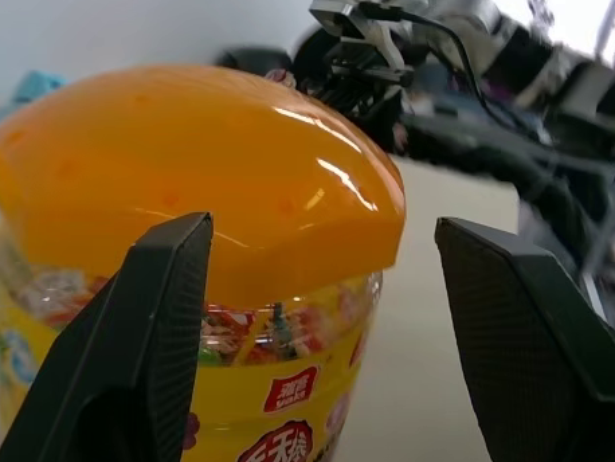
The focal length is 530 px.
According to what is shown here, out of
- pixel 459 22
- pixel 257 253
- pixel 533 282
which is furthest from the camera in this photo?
pixel 459 22

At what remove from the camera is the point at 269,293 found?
139 mm

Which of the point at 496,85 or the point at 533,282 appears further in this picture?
the point at 496,85

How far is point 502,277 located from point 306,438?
119mm

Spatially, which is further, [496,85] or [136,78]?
[496,85]

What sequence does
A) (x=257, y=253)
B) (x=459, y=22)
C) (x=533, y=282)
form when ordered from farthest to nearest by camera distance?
(x=459, y=22), (x=257, y=253), (x=533, y=282)

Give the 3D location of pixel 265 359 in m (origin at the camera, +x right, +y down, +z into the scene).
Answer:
(-0.012, 0.035, 0.148)

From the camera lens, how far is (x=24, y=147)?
5.38 inches

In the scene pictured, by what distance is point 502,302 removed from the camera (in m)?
0.077

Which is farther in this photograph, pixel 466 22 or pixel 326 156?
pixel 466 22

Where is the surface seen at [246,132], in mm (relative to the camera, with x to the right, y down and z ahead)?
(-17, -27, 144)

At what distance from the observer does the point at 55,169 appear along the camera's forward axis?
0.130 metres

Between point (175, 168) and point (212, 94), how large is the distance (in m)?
0.030

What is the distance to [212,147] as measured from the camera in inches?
5.49

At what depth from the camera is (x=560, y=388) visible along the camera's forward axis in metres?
0.064

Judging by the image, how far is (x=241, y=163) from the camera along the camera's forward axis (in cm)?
14.2

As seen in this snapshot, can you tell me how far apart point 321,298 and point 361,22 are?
1.079 ft

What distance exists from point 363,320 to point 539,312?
104 mm

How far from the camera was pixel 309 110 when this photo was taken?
0.574ft

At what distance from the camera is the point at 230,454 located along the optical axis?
159 millimetres

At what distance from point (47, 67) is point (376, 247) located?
2.607 feet

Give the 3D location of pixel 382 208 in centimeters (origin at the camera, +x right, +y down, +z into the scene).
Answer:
(2.2, -0.7, 16.3)

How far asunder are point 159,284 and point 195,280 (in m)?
0.017
